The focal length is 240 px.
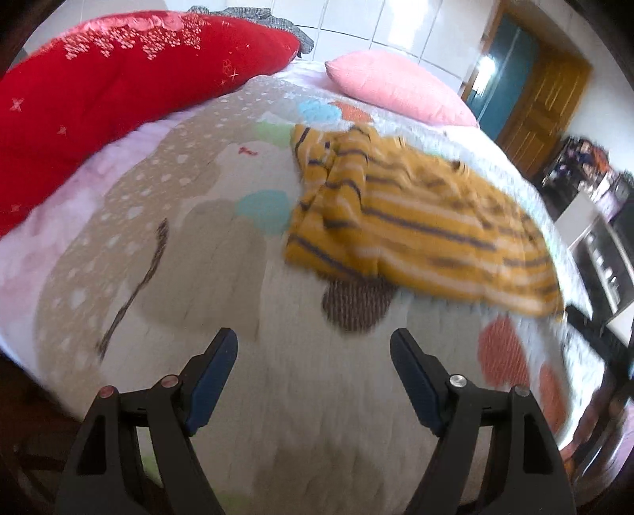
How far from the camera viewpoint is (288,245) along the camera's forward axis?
0.183m

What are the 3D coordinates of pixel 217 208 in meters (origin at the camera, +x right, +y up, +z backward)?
(-0.084, 0.050, -0.199)

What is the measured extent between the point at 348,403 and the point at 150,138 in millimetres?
389

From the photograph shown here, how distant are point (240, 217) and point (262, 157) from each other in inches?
4.15

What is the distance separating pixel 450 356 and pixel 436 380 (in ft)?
0.366

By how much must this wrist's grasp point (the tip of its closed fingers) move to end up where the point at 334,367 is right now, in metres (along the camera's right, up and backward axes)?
(0.013, -0.027, -0.008)

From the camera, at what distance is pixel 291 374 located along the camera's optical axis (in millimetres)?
131

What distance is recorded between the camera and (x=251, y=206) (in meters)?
0.209

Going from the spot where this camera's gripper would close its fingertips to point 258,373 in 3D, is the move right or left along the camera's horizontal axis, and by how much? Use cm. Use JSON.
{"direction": "left", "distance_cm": 3.0}

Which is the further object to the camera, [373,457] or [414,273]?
[414,273]

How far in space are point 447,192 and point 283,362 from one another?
0.234m

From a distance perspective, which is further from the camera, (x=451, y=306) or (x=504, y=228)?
(x=504, y=228)

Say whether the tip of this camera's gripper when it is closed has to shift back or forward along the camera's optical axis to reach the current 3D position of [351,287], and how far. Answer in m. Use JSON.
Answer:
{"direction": "forward", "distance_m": 0.048}

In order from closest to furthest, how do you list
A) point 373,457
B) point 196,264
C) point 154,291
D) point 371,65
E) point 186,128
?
point 373,457
point 154,291
point 196,264
point 186,128
point 371,65

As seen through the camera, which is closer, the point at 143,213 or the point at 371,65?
the point at 143,213

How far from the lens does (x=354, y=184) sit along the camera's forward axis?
20.5 cm

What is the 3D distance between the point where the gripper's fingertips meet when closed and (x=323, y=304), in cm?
3.6

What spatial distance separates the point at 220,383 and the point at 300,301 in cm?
8.6

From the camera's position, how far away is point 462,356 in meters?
0.158

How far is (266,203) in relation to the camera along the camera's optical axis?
0.216m

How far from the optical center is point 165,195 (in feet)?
0.641

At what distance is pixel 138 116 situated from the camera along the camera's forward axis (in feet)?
0.819

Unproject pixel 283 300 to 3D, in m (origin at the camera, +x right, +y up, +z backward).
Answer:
(-0.019, -0.024, -0.160)

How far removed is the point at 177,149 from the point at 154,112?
0.140 metres

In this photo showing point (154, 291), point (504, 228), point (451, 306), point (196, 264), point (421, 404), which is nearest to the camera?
point (421, 404)

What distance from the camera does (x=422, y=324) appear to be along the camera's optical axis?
0.559 ft

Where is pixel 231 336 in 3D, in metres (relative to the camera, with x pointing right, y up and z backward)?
(-0.037, -0.032, -0.103)
